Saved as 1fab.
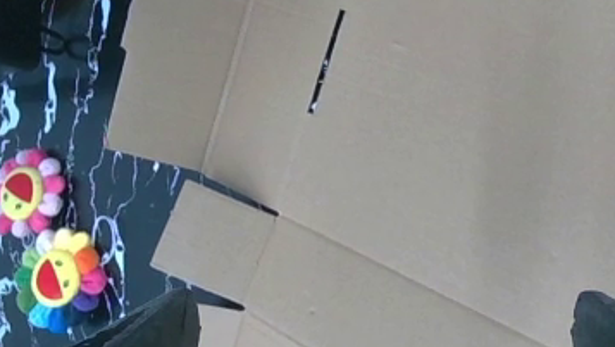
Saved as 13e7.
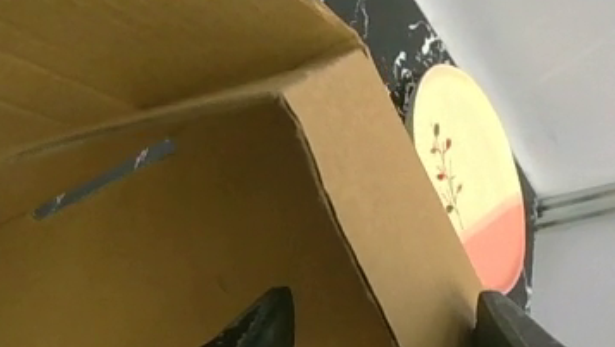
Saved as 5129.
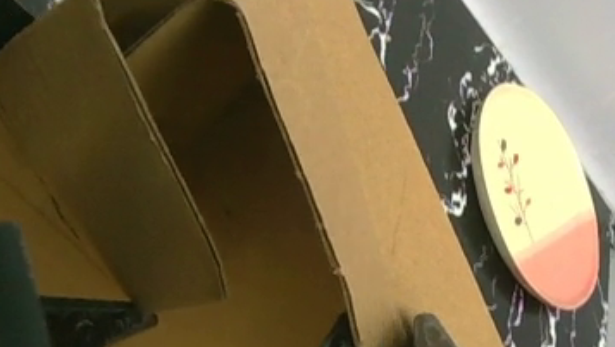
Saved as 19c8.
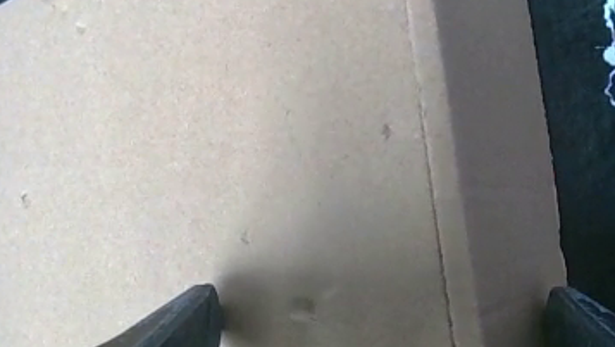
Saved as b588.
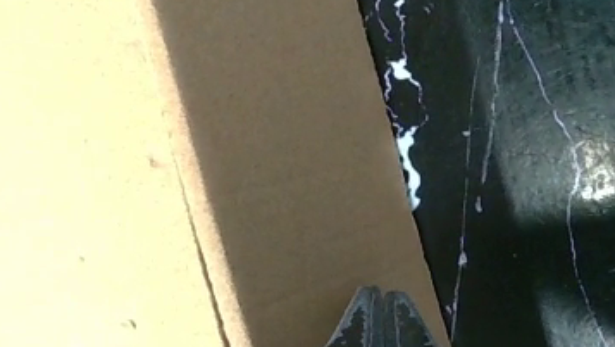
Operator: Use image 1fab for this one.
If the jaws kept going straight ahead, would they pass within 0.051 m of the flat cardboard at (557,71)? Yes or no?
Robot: no
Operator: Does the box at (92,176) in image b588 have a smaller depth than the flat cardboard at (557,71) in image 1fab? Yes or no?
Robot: yes
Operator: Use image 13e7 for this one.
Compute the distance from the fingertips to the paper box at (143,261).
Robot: 0.08 m
